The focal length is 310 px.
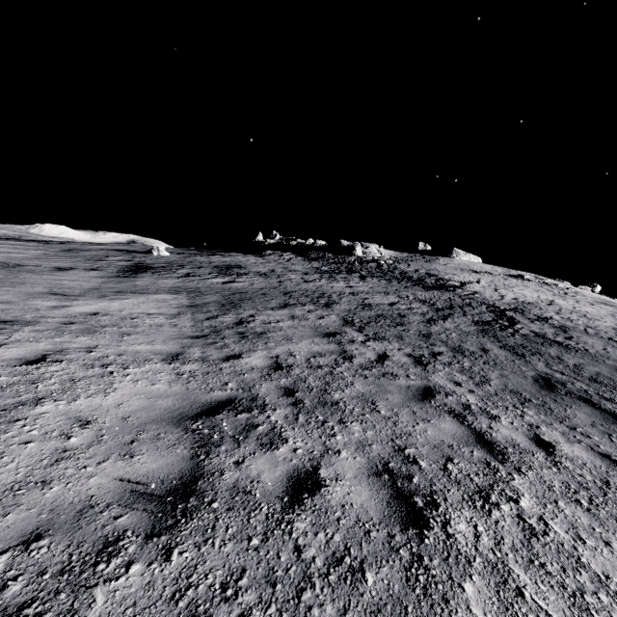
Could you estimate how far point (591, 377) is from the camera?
8.77 metres

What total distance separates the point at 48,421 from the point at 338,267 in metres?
33.1

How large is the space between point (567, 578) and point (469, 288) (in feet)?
87.9

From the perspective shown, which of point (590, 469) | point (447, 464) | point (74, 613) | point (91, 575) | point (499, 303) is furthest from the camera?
point (499, 303)

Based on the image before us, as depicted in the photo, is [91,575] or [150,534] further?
[150,534]

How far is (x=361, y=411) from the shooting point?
4996 mm

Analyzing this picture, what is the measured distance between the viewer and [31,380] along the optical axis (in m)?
4.34

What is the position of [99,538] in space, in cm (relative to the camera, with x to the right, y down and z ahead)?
(-154, 169, 227)

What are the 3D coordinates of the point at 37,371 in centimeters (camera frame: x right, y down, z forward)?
(-405, 94, 461)

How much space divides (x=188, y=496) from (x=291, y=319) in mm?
8825

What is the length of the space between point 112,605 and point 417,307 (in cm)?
1604

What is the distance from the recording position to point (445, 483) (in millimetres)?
3428

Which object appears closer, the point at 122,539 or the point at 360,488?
the point at 122,539

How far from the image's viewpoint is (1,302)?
822 centimetres

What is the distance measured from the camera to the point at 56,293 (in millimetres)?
10422

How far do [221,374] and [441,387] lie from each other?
460 cm

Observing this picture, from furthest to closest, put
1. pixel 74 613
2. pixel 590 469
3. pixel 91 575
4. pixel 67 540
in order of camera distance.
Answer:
pixel 590 469 → pixel 67 540 → pixel 91 575 → pixel 74 613

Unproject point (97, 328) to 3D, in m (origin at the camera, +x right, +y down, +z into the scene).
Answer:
(-5.06, 0.47, 7.41)

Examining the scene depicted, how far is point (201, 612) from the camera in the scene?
1.89 metres

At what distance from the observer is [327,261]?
40188 mm

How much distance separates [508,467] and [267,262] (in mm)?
32367

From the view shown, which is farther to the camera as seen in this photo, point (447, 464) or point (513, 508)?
point (447, 464)

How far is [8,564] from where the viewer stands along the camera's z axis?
201 cm
